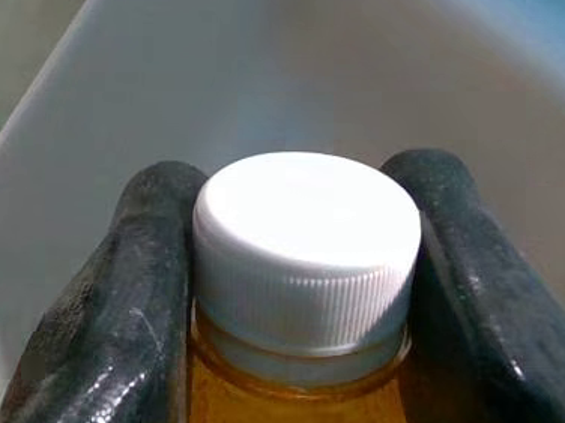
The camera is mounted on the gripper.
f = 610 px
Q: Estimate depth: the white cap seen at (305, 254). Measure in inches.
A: 2.6 inches
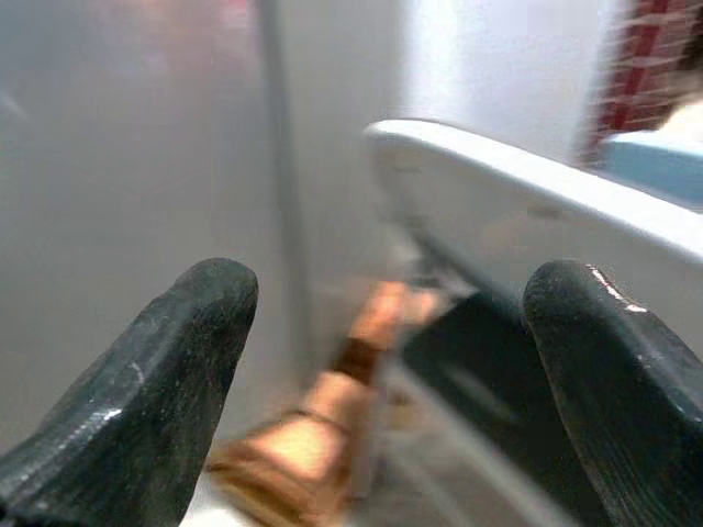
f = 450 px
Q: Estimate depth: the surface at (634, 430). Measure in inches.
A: 2.6 inches
